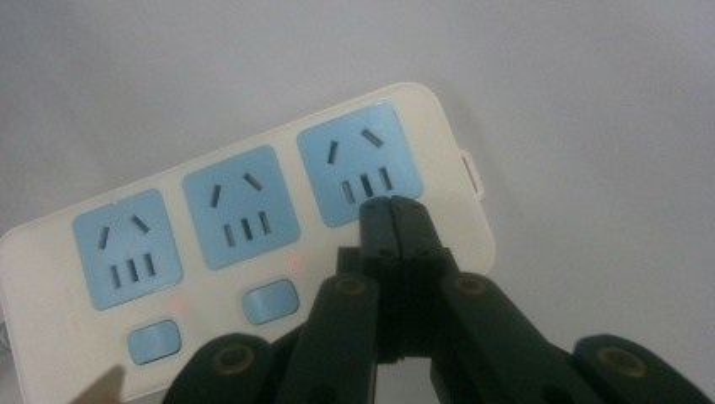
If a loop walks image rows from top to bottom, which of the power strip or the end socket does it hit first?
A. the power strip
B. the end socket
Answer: B. the end socket
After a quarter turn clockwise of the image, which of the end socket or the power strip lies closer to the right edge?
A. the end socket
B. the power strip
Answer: A. the end socket
